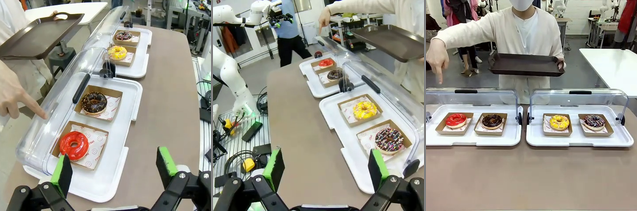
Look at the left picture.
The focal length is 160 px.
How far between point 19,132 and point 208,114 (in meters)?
1.695

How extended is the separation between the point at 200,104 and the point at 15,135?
5.554ft

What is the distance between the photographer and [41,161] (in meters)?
0.298

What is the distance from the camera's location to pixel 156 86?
0.637 meters

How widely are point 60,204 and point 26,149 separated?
30.0 cm

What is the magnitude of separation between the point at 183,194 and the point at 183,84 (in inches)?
25.26

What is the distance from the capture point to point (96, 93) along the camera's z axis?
1.918 ft

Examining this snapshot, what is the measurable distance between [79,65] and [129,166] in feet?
1.104

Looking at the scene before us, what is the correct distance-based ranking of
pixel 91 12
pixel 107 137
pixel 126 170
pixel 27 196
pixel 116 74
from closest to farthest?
pixel 27 196
pixel 126 170
pixel 107 137
pixel 116 74
pixel 91 12

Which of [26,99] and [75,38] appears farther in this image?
[75,38]

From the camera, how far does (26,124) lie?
1.592 meters

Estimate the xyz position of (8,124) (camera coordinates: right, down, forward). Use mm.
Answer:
(-1127, 220, 1601)

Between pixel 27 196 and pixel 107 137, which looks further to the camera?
pixel 107 137

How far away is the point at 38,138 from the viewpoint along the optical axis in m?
0.339

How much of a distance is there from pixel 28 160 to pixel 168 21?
2.518 metres

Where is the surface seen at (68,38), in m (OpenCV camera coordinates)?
(-0.636, -1.190, 2.583)

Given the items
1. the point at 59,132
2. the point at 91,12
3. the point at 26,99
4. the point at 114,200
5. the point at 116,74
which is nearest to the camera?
the point at 26,99

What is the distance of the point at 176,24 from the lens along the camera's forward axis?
247.8 cm

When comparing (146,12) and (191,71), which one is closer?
(191,71)

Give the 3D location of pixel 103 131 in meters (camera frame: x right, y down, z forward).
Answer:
(-0.008, 0.083, 0.511)

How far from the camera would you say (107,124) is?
538 mm

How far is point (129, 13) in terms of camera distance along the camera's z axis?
782 mm

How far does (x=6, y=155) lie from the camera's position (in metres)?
1.372
